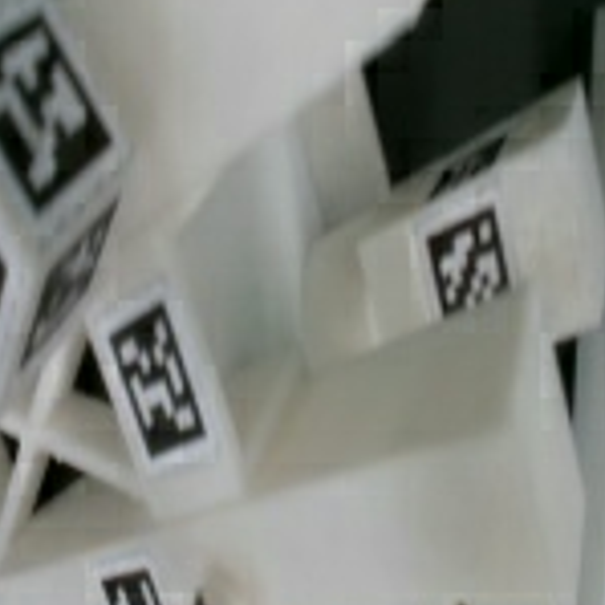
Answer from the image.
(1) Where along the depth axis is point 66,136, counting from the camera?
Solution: 121 mm.
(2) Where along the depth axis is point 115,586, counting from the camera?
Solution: 176 mm.
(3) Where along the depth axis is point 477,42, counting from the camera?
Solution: 230 mm.
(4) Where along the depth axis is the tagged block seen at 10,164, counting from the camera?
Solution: 112 mm.
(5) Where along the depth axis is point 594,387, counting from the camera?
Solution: 236 mm.
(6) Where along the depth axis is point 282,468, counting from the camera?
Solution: 144 mm.
